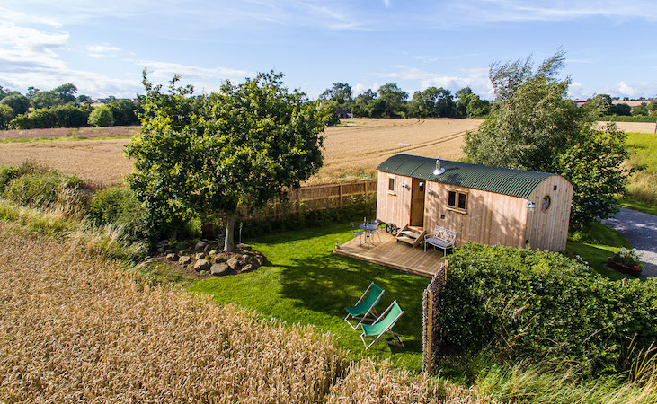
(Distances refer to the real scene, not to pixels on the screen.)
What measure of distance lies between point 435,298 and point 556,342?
197 cm

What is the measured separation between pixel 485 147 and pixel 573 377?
14.3m

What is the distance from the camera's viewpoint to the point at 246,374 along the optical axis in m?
5.00

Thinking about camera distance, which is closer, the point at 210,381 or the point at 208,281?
the point at 210,381

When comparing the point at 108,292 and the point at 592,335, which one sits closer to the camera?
the point at 592,335

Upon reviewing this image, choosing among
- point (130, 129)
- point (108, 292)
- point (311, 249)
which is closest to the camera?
point (108, 292)

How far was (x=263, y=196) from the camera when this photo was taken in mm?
10273

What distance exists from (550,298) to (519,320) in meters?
0.64

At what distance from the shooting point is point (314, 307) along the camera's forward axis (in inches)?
353

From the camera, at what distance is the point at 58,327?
558 centimetres

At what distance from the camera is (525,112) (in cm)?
1683

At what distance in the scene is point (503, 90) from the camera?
747 inches

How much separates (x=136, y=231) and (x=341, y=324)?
7.52 metres

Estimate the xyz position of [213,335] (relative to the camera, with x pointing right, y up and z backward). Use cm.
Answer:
(-183, -212, -576)

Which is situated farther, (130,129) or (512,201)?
(130,129)

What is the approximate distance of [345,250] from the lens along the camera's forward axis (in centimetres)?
1260

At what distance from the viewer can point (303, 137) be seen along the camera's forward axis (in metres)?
10.2

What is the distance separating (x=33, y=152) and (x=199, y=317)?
118 feet

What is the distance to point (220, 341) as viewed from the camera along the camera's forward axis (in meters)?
5.70

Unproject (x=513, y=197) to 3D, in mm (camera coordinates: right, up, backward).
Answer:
(5483, 120, -10719)

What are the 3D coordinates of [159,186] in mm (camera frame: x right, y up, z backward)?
(-4523, 421, -9688)

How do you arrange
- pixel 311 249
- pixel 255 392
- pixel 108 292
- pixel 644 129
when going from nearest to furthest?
pixel 255 392, pixel 108 292, pixel 311 249, pixel 644 129

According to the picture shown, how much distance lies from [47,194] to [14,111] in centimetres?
7946
